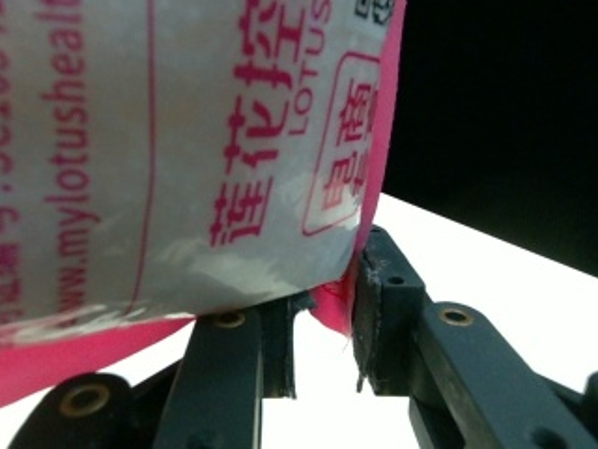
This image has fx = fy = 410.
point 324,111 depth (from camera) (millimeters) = 63
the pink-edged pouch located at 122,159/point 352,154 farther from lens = point 352,154
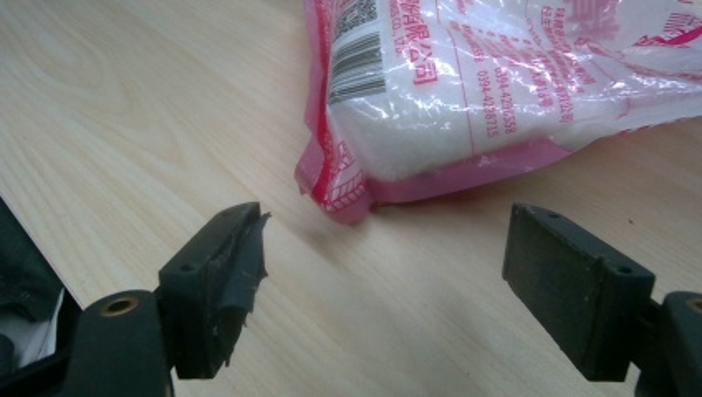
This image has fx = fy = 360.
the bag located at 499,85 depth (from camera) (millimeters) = 110
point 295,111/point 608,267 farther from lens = point 295,111
